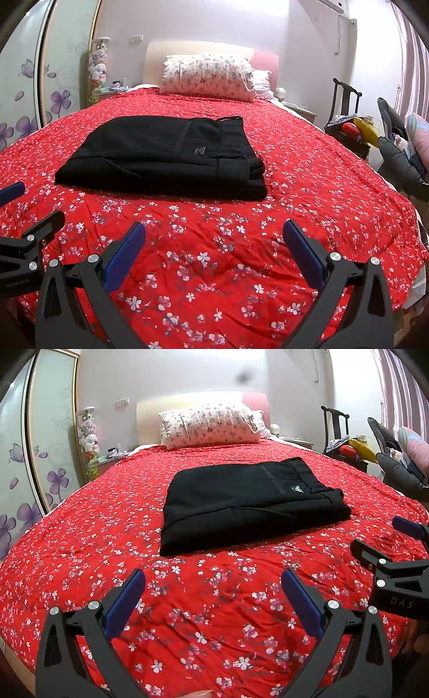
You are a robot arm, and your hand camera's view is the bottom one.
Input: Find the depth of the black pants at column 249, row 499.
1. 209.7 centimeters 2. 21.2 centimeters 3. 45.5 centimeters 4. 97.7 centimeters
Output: 2.
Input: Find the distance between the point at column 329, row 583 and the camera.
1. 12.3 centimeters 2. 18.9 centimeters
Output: 1.
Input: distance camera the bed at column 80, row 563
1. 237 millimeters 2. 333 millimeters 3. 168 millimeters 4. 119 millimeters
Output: 3.
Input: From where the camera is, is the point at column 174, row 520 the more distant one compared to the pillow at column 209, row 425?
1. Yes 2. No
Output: 2.
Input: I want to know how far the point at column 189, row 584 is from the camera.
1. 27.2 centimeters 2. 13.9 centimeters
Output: 2.
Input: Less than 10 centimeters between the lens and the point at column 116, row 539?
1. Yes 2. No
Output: 2.
